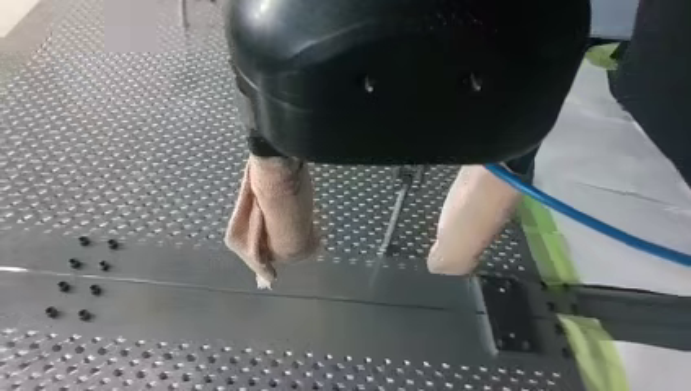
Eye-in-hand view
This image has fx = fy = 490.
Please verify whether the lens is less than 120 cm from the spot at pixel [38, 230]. Yes.
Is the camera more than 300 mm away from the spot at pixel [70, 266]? Yes.
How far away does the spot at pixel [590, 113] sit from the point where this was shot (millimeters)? It's 954 mm away.
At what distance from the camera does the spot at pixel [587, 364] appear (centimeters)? It's 53.6 cm away.
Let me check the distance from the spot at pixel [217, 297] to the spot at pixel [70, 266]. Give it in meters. approx 0.154 m
